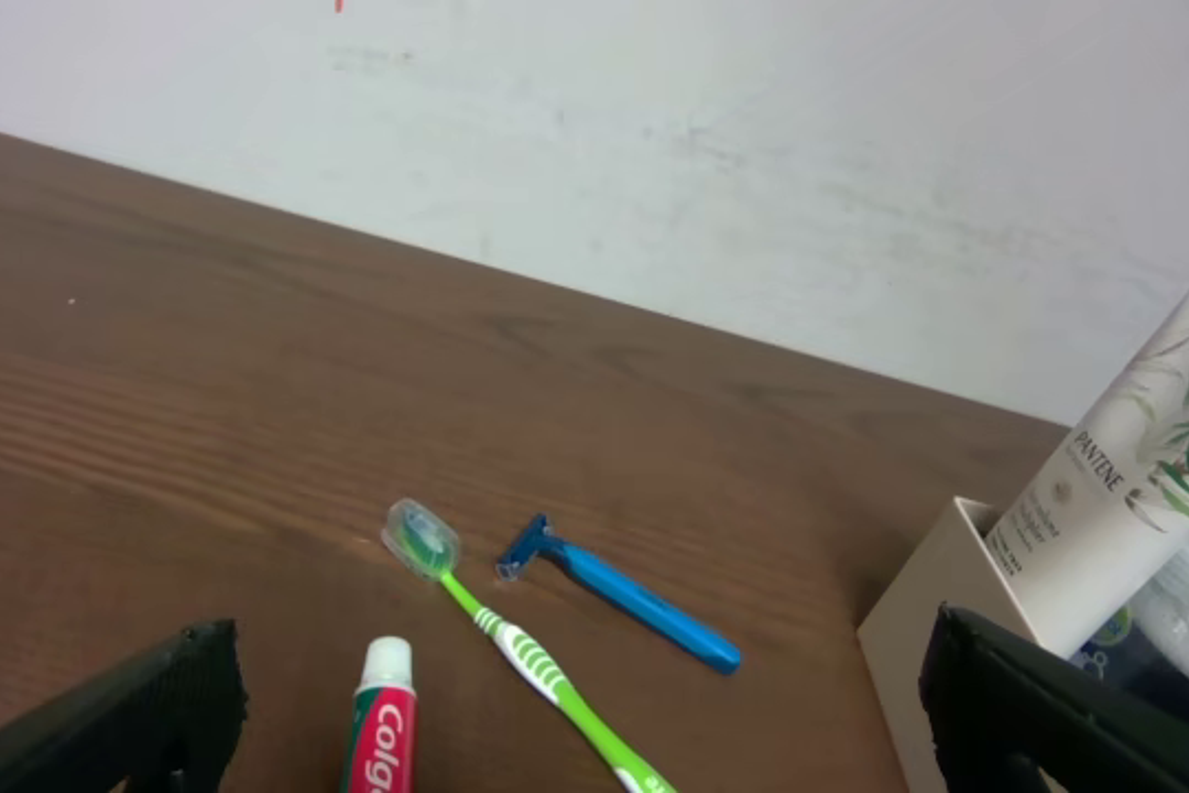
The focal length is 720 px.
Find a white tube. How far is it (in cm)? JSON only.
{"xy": [1163, 452], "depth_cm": 24.0}
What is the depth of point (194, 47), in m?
0.534
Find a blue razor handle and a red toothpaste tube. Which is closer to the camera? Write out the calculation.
Blue razor handle: pixel (619, 591), depth ~ 32.3 cm
Red toothpaste tube: pixel (384, 697), depth ~ 23.9 cm
Compare the depths: 23.9 < 32.3
Closer: red toothpaste tube
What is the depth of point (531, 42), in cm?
52.1
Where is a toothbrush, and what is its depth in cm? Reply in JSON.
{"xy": [419, 538], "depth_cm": 31.5}
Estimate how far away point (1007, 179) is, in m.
0.553
